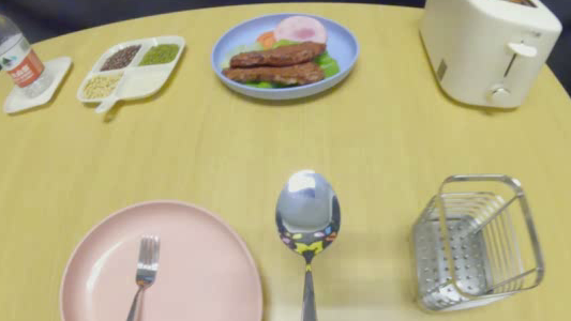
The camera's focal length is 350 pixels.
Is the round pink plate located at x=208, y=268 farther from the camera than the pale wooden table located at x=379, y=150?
No
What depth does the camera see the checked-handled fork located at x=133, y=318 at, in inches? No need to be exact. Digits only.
10
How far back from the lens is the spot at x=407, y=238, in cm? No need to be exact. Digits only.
31
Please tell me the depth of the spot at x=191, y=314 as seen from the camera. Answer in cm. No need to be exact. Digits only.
27
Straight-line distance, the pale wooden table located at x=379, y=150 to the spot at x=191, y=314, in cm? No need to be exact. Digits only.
28
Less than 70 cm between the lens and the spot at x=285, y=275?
Yes
